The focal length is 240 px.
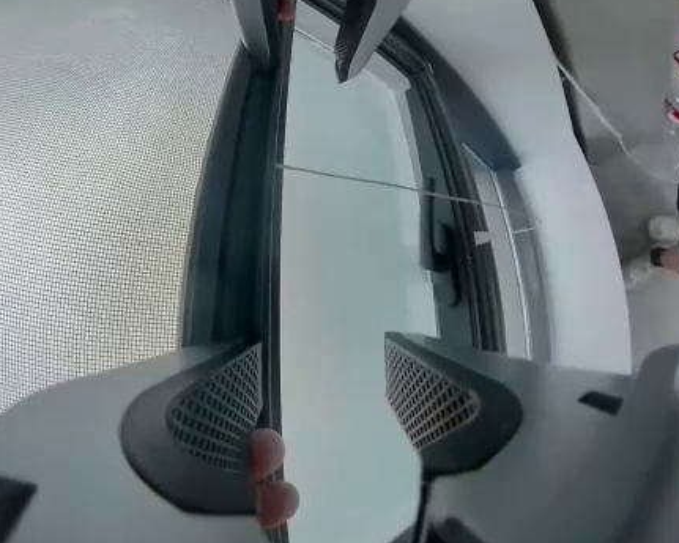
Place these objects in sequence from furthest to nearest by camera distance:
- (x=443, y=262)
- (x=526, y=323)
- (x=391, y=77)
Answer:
(x=526, y=323) > (x=391, y=77) > (x=443, y=262)

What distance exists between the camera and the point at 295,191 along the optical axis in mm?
223

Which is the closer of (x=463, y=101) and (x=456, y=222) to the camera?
(x=456, y=222)

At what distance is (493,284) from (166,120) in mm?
426

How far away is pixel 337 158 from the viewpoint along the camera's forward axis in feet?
0.885

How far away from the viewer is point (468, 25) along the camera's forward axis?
29.7cm

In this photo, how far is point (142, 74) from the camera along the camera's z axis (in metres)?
0.132

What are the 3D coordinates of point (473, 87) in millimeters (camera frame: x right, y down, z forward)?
(362, -459, 461)

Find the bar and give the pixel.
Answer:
[273, 219]

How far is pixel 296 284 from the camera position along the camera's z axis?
8.29 inches

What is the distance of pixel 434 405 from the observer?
7.4 centimetres

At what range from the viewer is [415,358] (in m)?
0.085

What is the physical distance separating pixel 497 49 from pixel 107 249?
74.5 centimetres

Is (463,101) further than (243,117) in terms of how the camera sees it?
Yes

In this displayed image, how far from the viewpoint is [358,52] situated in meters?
0.122

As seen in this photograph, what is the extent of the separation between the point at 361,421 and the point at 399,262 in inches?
7.47

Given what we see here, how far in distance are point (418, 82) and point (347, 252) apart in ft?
1.327

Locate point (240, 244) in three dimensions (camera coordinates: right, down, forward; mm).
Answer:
(-44, -11, 100)
